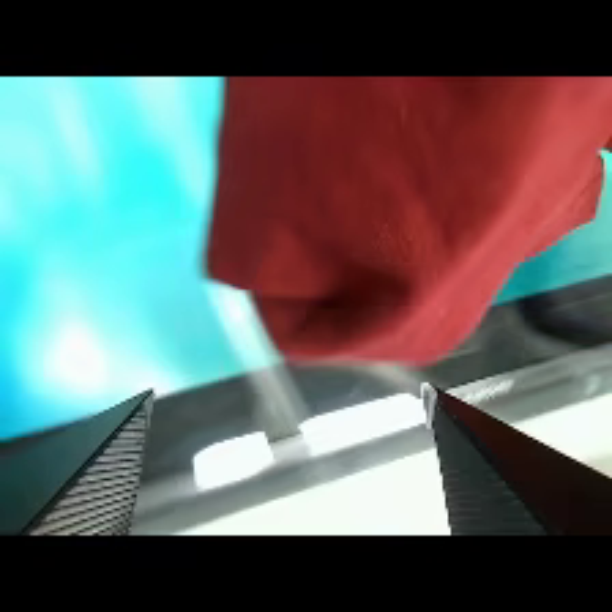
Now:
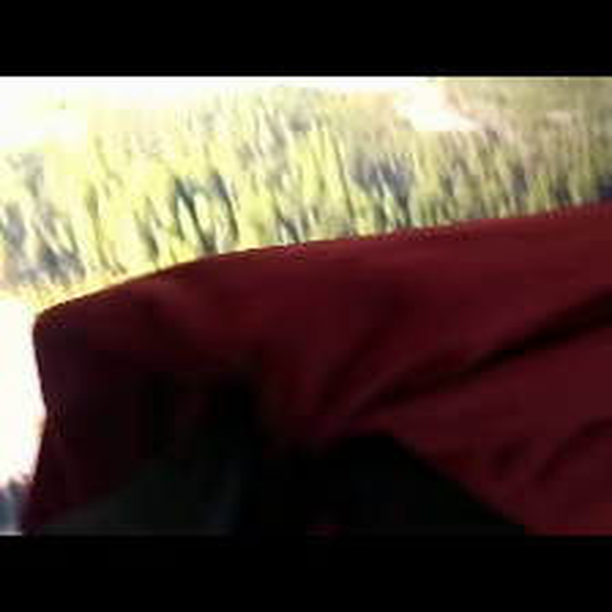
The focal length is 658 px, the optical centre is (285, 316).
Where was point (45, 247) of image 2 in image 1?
out of view
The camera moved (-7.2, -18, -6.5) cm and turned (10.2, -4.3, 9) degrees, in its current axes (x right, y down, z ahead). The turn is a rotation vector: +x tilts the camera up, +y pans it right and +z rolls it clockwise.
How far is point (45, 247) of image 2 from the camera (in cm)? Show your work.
Match in image 1: out of view, so can't triangulate
Estimated depth ≈ 22.3 cm
